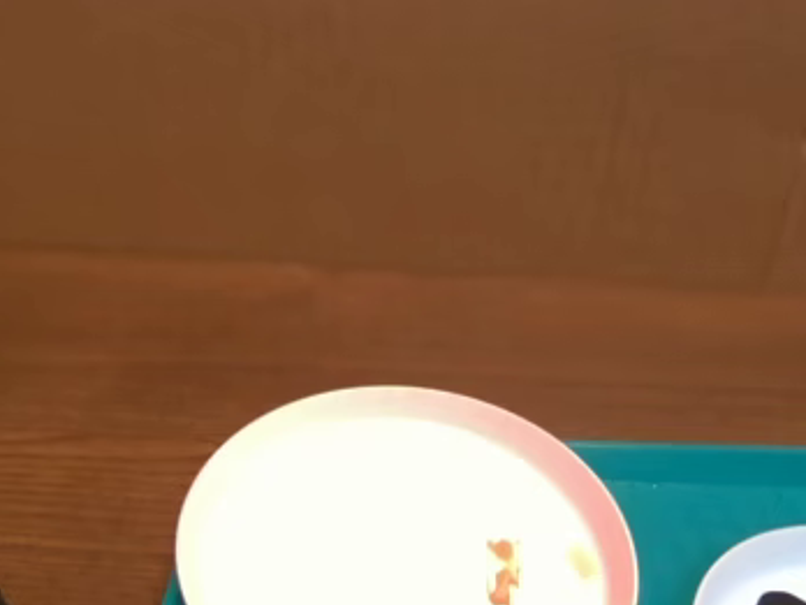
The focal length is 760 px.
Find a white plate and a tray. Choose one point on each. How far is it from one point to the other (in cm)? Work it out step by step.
White plate: at (357, 497), depth ≈ 35.2 cm
Tray: at (702, 494), depth ≈ 38.5 cm
Offset in the image plane ≈ 17.6 cm
Depth offset = 38.5 - 35.2 = 3.3 cm
Straight-line distance = √(offset in the image plane² + depth offset²) = √(17.6² + 3.3²) = 17.9 cm
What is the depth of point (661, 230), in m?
0.605
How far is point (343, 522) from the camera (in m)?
0.338
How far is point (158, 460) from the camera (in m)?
0.388
